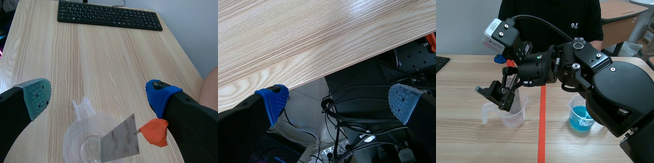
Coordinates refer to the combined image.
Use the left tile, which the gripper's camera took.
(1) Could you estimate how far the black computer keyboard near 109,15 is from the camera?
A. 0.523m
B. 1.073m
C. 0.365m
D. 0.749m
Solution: A. 0.523m
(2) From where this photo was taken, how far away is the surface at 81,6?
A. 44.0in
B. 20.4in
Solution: B. 20.4in
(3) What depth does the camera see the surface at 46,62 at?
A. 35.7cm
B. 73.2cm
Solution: A. 35.7cm
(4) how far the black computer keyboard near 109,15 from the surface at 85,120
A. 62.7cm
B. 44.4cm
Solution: B. 44.4cm
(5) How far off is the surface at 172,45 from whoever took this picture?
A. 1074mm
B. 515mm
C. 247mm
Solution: B. 515mm
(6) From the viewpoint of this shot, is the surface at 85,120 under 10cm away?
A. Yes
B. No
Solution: B. No
